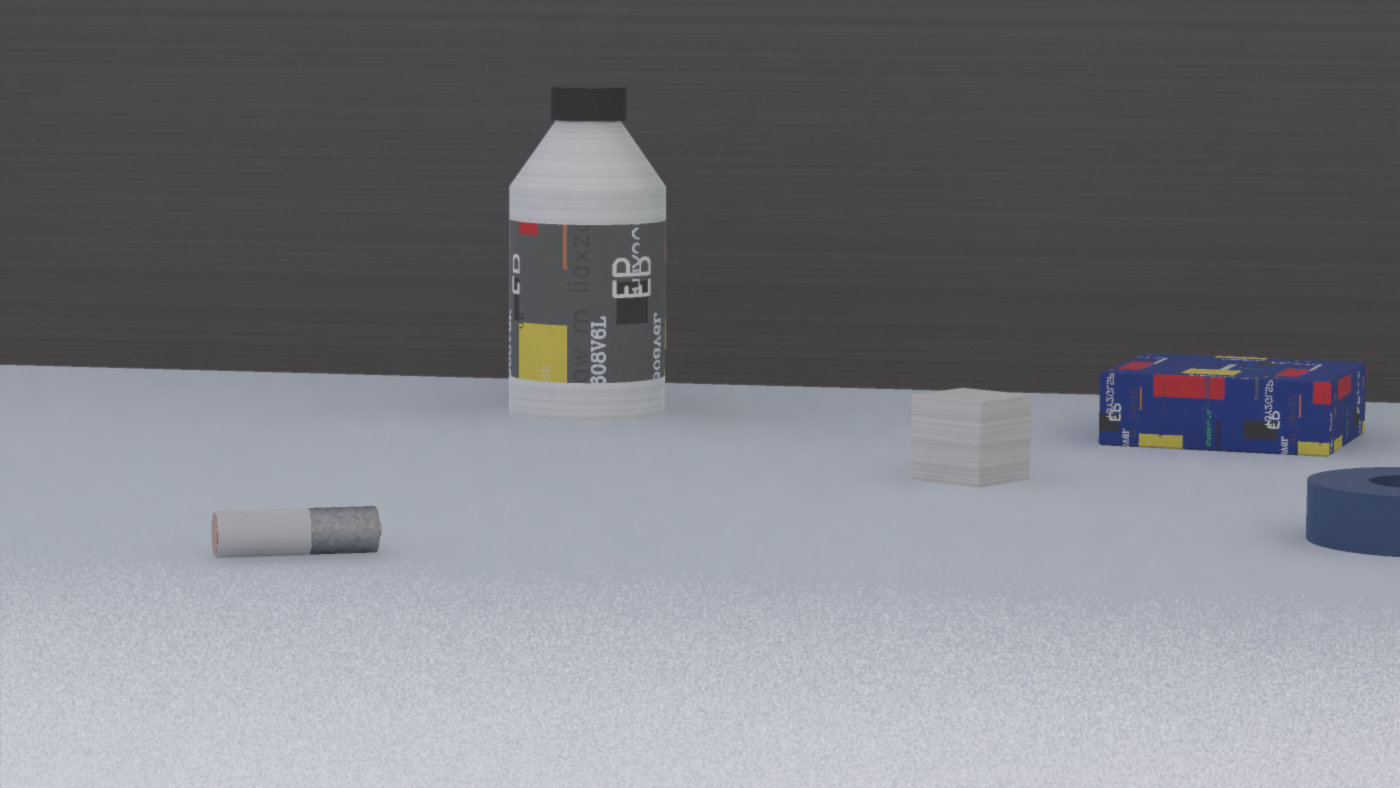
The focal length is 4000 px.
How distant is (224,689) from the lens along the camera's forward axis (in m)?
1.011

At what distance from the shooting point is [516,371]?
1574 millimetres

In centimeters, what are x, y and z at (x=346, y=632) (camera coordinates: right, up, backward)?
(-9.7, -6.5, -109.3)

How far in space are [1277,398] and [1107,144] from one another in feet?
1.105

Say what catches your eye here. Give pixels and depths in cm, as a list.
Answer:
- bottle (587, 268): 155.3 cm
- box (1233, 404): 148.3 cm

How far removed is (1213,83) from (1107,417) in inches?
12.90

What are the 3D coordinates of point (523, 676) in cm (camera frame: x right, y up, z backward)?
(-4.5, -7.3, -103.2)

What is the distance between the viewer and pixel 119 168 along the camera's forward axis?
1.869 meters

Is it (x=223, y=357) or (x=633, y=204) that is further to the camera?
(x=223, y=357)

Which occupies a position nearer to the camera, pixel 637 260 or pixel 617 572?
pixel 617 572

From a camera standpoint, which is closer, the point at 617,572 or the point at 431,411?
the point at 617,572

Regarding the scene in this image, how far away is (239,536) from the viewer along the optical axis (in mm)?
1214

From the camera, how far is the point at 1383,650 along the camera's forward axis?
107.9 cm

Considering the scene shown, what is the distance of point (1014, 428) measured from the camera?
1.398 meters

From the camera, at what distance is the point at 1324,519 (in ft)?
4.125

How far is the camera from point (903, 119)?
1.806 meters

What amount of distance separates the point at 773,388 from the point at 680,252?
170 millimetres

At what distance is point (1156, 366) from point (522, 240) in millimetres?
252
